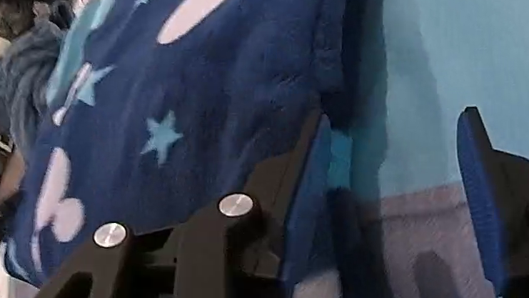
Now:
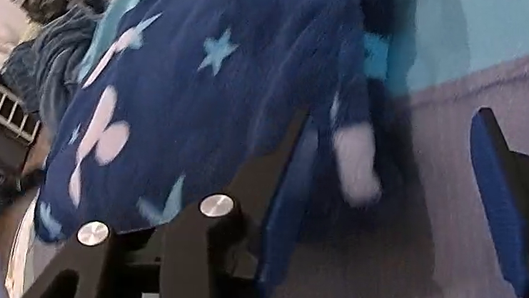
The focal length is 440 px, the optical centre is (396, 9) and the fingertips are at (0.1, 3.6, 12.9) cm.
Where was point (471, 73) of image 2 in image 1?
[447, 184]
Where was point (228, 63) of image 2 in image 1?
[175, 152]
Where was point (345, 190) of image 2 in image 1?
out of view
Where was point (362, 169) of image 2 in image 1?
out of view
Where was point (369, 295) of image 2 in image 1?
out of view
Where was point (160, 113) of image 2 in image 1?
[111, 198]
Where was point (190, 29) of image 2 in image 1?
[137, 99]
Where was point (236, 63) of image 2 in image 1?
[182, 155]
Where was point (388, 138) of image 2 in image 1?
[356, 260]
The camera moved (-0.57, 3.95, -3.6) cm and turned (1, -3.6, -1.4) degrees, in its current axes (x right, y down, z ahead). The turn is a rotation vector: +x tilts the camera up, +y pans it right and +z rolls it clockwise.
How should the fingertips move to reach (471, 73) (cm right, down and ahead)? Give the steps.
Match in image 1: (447, 184)
Lens distortion: noticeable, but triangulation still works here
Corrected for the turn = (447, 184) rotated by (-1, 3.6, 1.4) degrees = (471, 196)
Disparity in y = 196 - 73 = 123 px
Pixels from centre = 196 - 9 = 187 px
Depth = (focal length · move down - pixels from centre · move ahead) / disparity = (440 · 3.95 - 187 · (-3.6)) / 123 = (1738 - (-673.2)) / 123 = 2411.2 / 123 = 19.6 cm
Right of the camera = (x - centre x) · depth / focal length = (471 - 396) · 19.6 / 440 = 3.3 cm
Down from the camera = (y - centre y) · depth / focal length = (73 - 9) · 19.6 / 440 = 2.9 cm
From the fingertips = (right, down, depth) - fingertips = (3.3, 2.9, 19.6) - (0.1, 3.6, 12.9) = (3.2, -0.7, 6.7) cm
Between the fingers? no
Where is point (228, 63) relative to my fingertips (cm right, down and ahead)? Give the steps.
Match in image 1: (175, 152)
Lens distortion: too large to triangulate
Depth by eye ≈ 20.0 cm
Right of the camera ≈ -8.1 cm
Down from the camera ≈ 2.6 cm
From the fingertips = (right, down, depth) - fingertips = (-8.1, 2.6, 20.0) - (0.1, 3.6, 12.9) = (-8.2, -1.0, 7.1) cm
Between the fingers? no
